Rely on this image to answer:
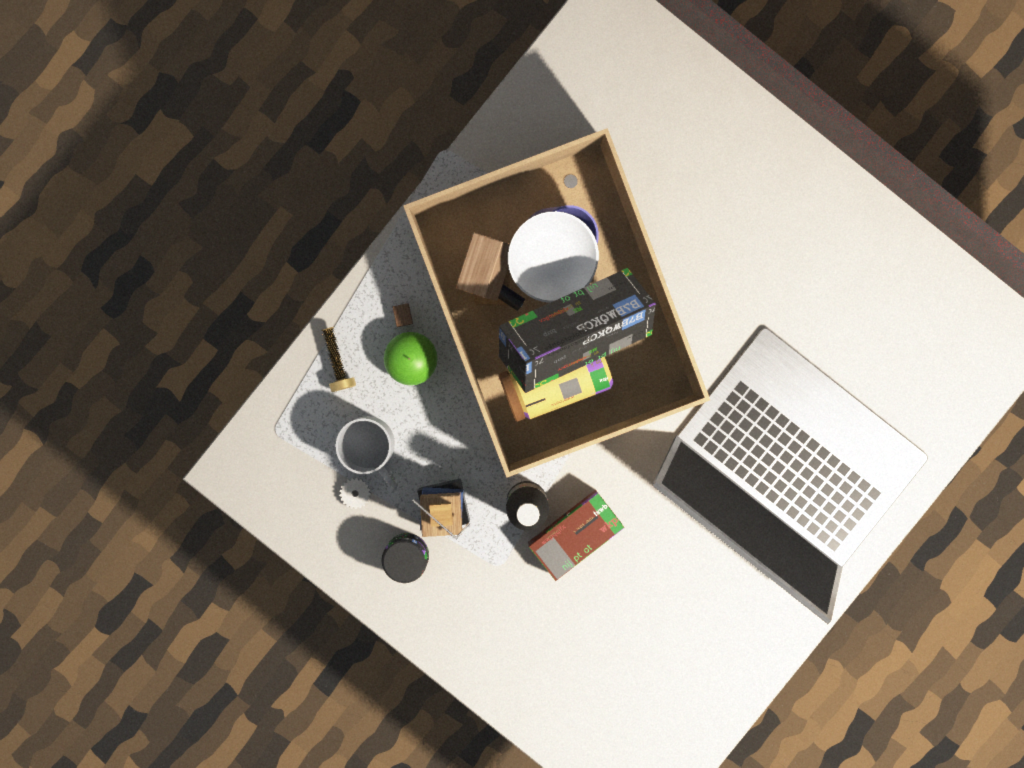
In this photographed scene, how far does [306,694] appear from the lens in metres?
3.65

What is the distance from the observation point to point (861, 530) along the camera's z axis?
9.894ft

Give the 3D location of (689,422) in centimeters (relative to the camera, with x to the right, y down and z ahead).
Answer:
(25.8, 5.6, 301.2)

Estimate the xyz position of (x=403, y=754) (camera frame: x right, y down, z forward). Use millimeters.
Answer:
(-192, 654, 3658)

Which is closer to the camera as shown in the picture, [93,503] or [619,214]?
[619,214]

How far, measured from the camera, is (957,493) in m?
3.65

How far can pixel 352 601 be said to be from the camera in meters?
3.03

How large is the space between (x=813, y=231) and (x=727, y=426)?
0.31 meters

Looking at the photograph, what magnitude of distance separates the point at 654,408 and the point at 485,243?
1.195ft

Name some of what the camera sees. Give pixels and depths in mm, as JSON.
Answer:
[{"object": "bolt", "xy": [336, 363], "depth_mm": 2993}, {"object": "bottle", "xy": [527, 505], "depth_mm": 2793}]

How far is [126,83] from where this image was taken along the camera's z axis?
363.2cm

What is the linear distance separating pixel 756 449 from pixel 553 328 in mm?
410

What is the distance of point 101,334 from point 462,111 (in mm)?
745

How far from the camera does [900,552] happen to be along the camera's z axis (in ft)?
11.97

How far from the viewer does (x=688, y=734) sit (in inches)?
119.46

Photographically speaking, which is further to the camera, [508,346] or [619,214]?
[619,214]

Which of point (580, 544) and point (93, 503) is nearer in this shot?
point (580, 544)

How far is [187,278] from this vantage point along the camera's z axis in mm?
3639
